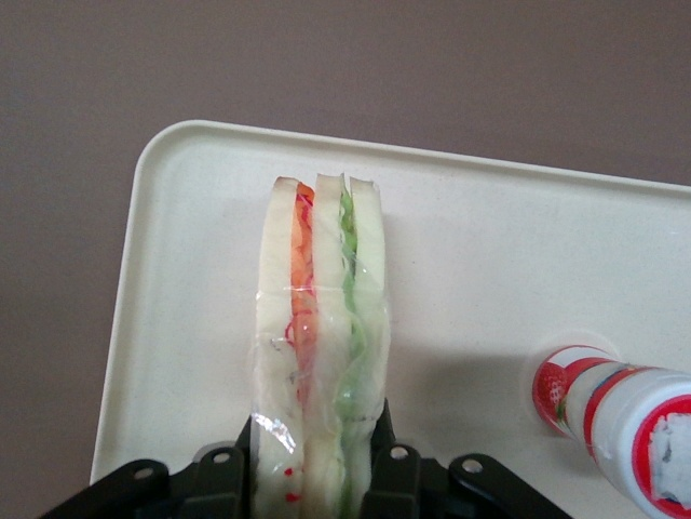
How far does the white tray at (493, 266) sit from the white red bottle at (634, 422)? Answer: around 9.9 cm
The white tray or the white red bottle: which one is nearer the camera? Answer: the white red bottle
